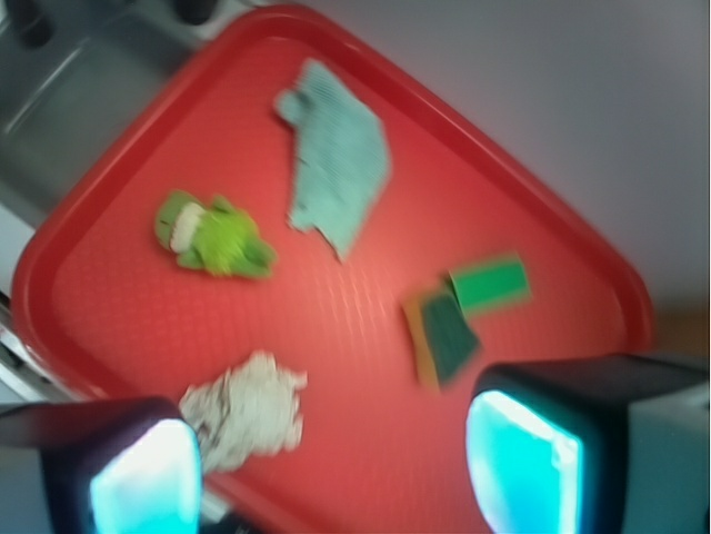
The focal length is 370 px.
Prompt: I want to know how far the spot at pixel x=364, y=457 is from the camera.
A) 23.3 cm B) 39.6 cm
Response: A) 23.3 cm

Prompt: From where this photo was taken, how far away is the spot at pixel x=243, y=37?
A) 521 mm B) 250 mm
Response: B) 250 mm

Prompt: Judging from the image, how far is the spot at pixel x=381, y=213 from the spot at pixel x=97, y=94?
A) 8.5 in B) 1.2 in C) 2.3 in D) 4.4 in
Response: A) 8.5 in

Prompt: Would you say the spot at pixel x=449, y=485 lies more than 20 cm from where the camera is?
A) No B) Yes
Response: B) Yes

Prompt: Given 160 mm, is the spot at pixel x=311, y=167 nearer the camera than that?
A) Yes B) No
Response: B) No

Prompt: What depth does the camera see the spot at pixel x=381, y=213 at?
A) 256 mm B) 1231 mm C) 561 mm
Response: A) 256 mm

